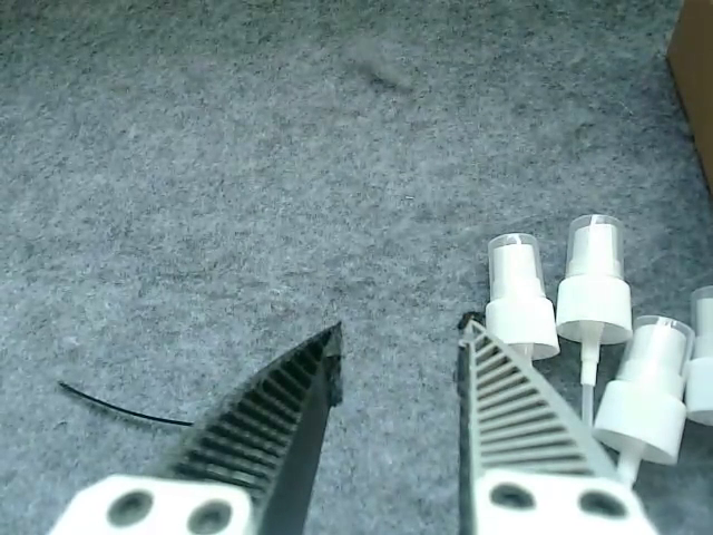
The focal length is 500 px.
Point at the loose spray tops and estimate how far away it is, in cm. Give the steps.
Pixel: (520, 294)
Edges: (488, 304), (545, 293)
Span in the image = √((545 - 488)² + (304 - 293)²) = 58 px
Physical span ≈ 1.9 cm
Depth = focal length × physical span / span in the image = 500 × 1.9 / 58 = 16.4 cm
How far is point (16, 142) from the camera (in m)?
0.267
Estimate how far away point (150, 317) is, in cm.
21.0
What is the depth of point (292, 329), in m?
0.196
